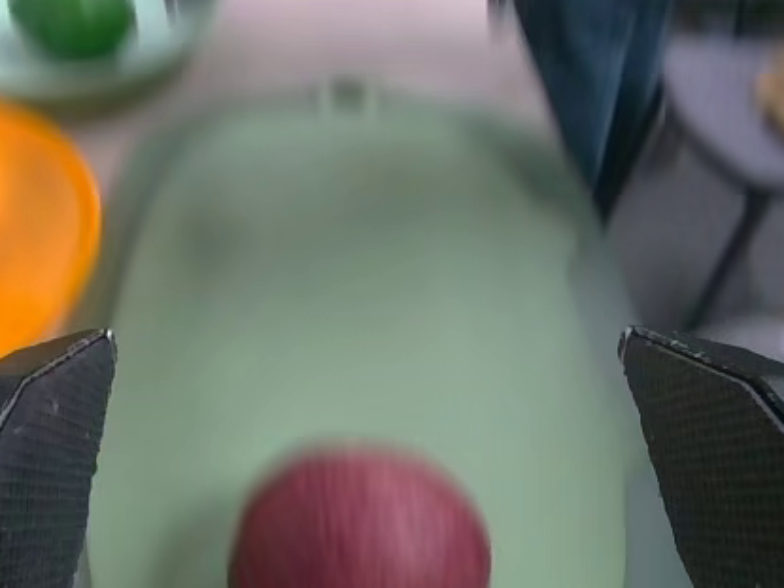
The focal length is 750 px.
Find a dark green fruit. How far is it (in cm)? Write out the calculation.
Pixel: (74, 2)
Opposite edges: (8, 1), (133, 1)
Size in pixels = 133 - 8 = 125 px
Physical size ≈ 6.3 cm
Depth = focal length × physical size / size in pixels = 750 × 6.3 / 125 = 37.8 cm
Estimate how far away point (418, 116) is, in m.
0.371
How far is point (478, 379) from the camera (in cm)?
25.7
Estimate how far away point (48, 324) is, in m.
0.255
